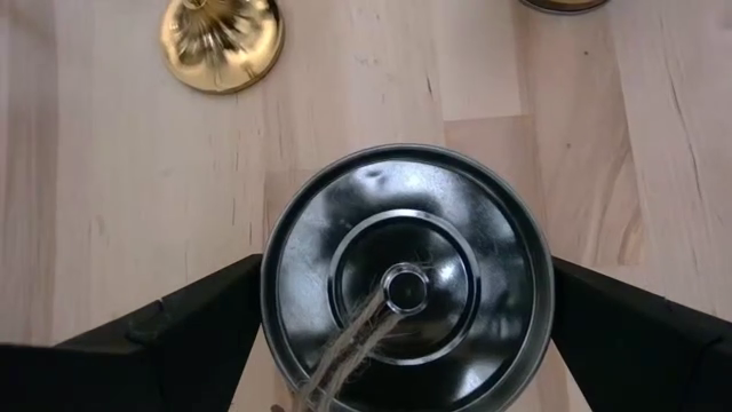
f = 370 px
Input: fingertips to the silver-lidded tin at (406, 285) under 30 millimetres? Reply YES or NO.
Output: YES
